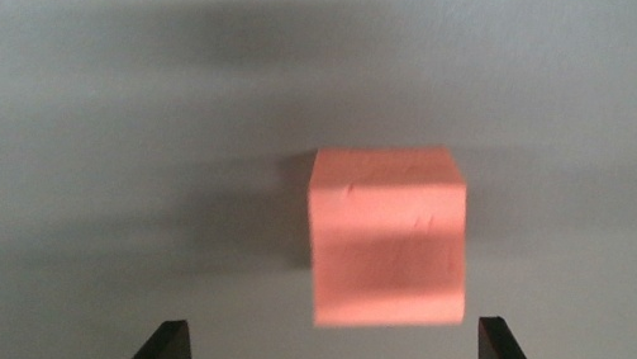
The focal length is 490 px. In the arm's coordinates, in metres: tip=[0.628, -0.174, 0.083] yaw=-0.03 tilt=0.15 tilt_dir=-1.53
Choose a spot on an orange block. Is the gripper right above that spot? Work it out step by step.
Orange block: pixel (388, 239)
Spot straight below the gripper: (339, 271)
Offset right in the picture: about 0.021 m
Offset up in the picture: about 0.015 m
Picture right, in the arm's axes = (cos(yaw), sin(yaw)) = (cos(-0.03), sin(-0.03)) = (1.000, -0.030)
Picture up, in the arm's axes = (-sin(yaw), cos(yaw)) = (0.030, 1.000)
Move = offset right * picture right + offset up * picture up = 0.021 * (1.000, -0.030) + 0.015 * (0.030, 1.000) = (0.021, 0.014) m
Target = tip + move = (0.628, -0.174) + (0.021, 0.014) = (0.649, -0.160) m
Distance to move = sqrt(0.021^2 + 0.014^2) = 0.025 m
Lined up (within 0.02 m)? 0.025 >= 0.02, so no
